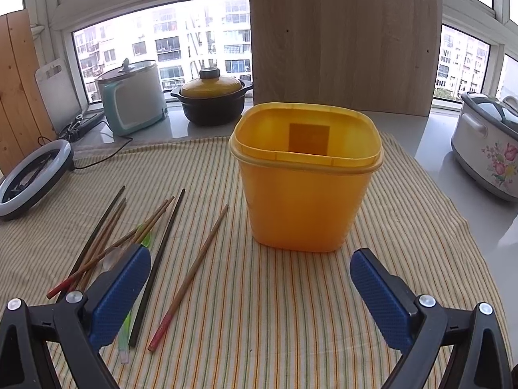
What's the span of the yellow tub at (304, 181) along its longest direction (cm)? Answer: 17.3
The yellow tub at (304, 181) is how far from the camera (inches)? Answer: 7.9
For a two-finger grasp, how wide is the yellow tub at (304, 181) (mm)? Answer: 117
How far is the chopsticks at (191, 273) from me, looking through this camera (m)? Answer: 0.259
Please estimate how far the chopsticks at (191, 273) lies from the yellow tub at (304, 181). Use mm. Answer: 165
